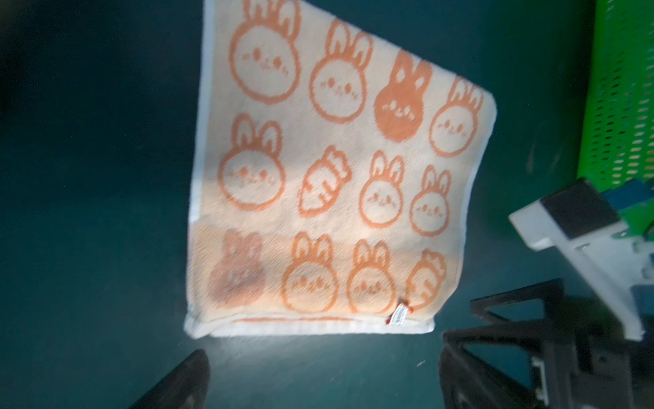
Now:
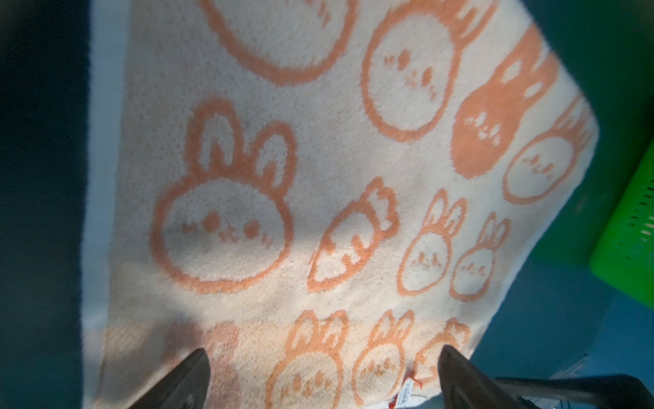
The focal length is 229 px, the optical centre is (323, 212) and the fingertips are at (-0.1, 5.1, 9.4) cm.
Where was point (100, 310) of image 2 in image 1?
[196, 214]
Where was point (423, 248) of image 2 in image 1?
[376, 191]
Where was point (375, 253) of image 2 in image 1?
[340, 193]
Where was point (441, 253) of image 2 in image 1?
[394, 196]
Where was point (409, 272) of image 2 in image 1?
[368, 207]
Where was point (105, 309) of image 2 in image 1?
[198, 214]
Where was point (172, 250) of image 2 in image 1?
[226, 184]
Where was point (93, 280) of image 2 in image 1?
[194, 198]
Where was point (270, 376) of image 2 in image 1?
[284, 272]
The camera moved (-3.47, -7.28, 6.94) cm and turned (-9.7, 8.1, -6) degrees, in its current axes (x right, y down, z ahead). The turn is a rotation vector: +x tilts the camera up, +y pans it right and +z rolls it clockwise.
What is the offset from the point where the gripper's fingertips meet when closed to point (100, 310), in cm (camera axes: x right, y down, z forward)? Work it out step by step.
Same point in image 1: (196, 214)
Lens distortion: small
Corrected for the turn = (196, 214) rotated by (9.7, -8.1, 6) degrees = (149, 156)
Disparity in y = 156 − 310 = -154 px
Pixels from centre = 156 − 212 = -56 px
Depth = (focal length × move down − pixels from centre × move ahead) ÷ disparity = (229 × (-7.28) − (-56) × 6.94) ÷ (-154) = (-1667.12 − (-388.64)) ÷ (-154) = -1278.48 ÷ (-154) = 8.3 cm
Right of the camera ≈ -8.1 cm
Down from the camera ≈ 3.3 cm
From the fingertips = (right, down, depth) − fingertips = (-8.1, 3.3, 8.3) − (-0.1, 5.1, 9.4) = (-8.0, -1.8, -1.1) cm
Would the fingertips close on that exact spot? no
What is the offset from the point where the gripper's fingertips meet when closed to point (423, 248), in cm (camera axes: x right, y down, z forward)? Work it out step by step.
Same point in image 1: (376, 191)
Lens distortion: small
Corrected for the turn = (376, 191) rotated by (9.7, -8.1, 6) degrees = (348, 156)
Disparity in y = 156 − 248 = -92 px
Pixels from centre = 156 − 212 = -56 px
Depth = (focal length × move down − pixels from centre × move ahead) ÷ disparity = (229 × (-7.28) − (-56) × 6.94) ÷ (-92) = (-1667.12 − (-388.64)) ÷ (-92) = -1278.48 ÷ (-92) = 13.9 cm
Right of the camera ≈ 6.1 cm
Down from the camera ≈ 2.0 cm
From the fingertips = (right, down, depth) − fingertips = (6.1, 2.0, 13.9) − (-0.1, 5.1, 9.4) = (6.2, -3.1, 4.5) cm
Would the fingertips close on that exact spot? no
